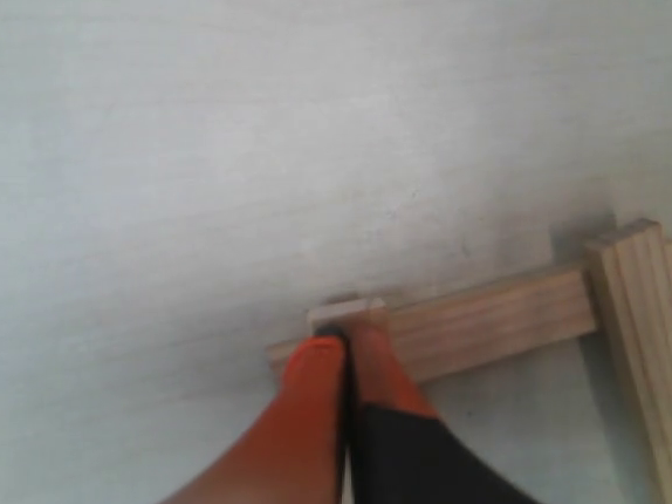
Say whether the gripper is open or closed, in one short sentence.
The gripper is nearly closed, with its fingers close together.

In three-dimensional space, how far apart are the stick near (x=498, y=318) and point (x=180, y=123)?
Best guess: 8.5 cm.

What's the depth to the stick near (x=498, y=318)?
Looks like 13.8 cm.

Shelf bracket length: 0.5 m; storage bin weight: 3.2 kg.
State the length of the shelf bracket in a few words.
0.5 m

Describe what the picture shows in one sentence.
A gripper with red-orange and black fingers is at a small wooden block, next to longer wooden pieces on a pale, wood-grained surface.

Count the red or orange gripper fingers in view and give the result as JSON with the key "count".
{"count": 2}

